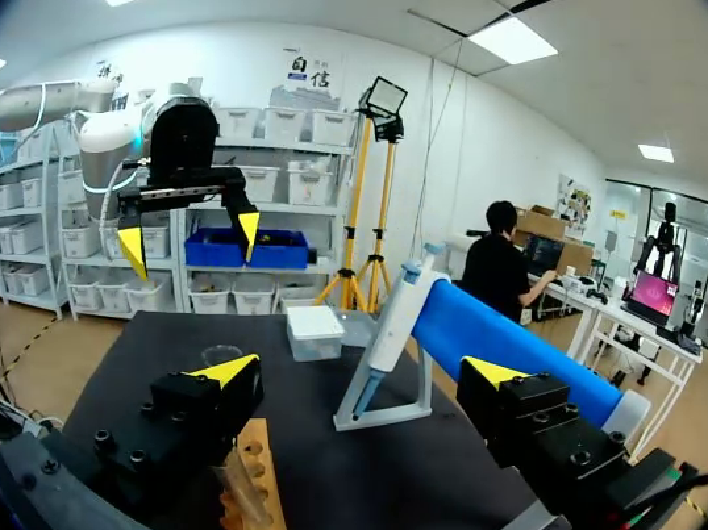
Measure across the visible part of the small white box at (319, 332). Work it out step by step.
Real size ≈ 11.2 cm
Edge pixels: (289, 334), (344, 331)
Apparent size = √((344 - 289)² + (334 - 331)²) = 55 px
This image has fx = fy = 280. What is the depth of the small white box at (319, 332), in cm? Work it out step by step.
Depth = focal length × real size / apparent size = 280 × 11.2 / 55 = 57.0 cm
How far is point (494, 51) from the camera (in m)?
1.77
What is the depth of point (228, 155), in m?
1.85
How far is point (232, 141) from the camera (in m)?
1.51
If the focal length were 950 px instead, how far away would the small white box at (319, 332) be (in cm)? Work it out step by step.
Depth = focal length × real size / apparent size = 950 × 11.2 / 55 = 193.5 cm
